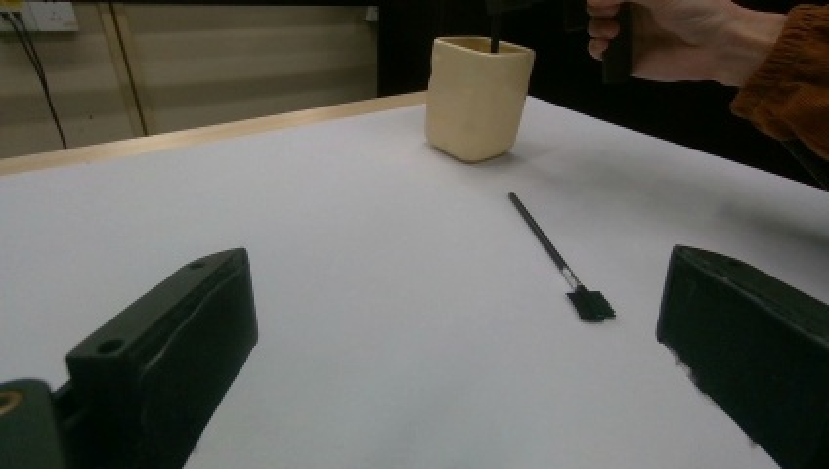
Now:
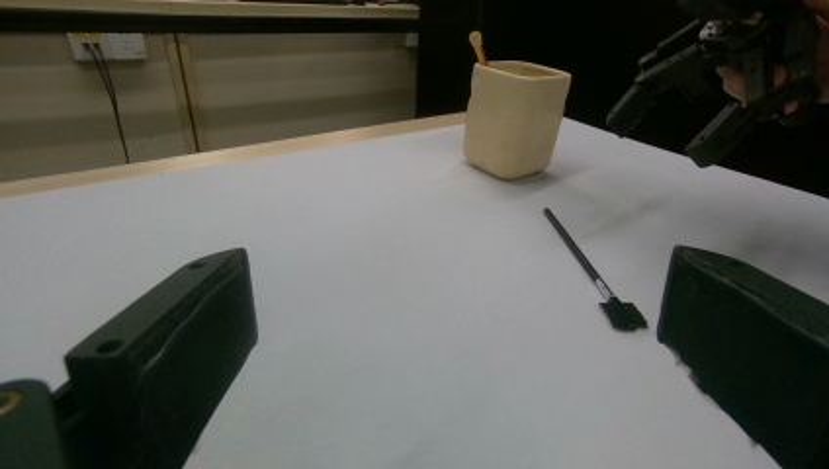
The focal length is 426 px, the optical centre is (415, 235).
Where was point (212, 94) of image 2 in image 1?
[157, 72]
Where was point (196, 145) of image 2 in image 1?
[143, 127]
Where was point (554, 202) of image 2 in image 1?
[519, 185]
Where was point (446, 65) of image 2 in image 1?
[408, 41]
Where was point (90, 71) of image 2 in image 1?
[12, 44]
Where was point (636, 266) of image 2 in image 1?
[602, 252]
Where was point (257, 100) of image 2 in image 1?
[208, 78]
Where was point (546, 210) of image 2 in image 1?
[511, 194]
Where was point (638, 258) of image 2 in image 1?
[604, 243]
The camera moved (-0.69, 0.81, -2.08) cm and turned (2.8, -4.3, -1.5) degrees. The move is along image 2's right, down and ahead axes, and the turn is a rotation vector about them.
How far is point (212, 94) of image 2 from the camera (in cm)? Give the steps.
Same point in image 1: (157, 72)
Lens distortion: small
With the camera's turn undone = (157, 72) rotated by (-2.8, 4.3, 1.5) degrees = (207, 96)
Shift in x = 207 - 212 = -5 px, too small to triangulate
Depth: about 141.5 cm
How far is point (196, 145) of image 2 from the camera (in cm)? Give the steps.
Same point in image 1: (143, 127)
Lens distortion: small
With the camera's turn undone = (143, 127) rotated by (-2.8, 4.3, 1.5) degrees = (191, 147)
Shift in x = 191 - 196 = -5 px, too small to triangulate
Depth: about 145.6 cm
